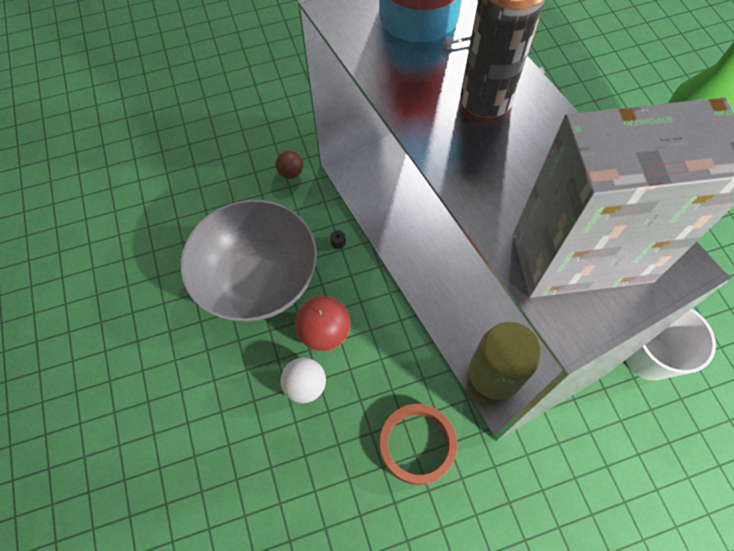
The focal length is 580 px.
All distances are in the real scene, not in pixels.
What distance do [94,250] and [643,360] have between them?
2.522ft

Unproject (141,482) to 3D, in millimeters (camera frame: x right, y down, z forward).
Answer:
(-278, 255, 719)

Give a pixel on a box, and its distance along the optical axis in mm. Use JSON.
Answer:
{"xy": [626, 195], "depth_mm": 355}

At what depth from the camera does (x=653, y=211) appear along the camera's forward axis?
379 millimetres

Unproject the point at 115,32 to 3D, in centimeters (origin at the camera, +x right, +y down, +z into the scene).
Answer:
(-45.3, -43.7, 105.0)

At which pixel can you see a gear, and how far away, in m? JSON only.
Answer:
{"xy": [338, 239], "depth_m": 0.839}

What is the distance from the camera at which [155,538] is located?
691mm

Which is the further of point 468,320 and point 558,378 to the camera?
point 468,320

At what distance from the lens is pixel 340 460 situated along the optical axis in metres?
0.728

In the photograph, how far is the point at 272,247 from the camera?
851mm

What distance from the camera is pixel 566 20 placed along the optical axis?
1.052 meters

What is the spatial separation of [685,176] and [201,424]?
2.032 ft

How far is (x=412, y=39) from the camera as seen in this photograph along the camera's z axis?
2.017 feet

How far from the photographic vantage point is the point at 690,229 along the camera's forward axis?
0.409m

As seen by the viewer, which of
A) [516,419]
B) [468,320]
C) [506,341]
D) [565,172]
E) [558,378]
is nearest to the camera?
[565,172]

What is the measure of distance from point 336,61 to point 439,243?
0.950 ft

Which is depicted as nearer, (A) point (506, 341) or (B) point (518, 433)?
(A) point (506, 341)

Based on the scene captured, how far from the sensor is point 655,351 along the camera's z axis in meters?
0.781

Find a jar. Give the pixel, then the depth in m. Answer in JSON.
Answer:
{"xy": [505, 360], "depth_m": 0.666}

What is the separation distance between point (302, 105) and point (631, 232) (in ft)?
2.262

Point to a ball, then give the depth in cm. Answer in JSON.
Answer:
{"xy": [303, 380], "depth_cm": 71.5}
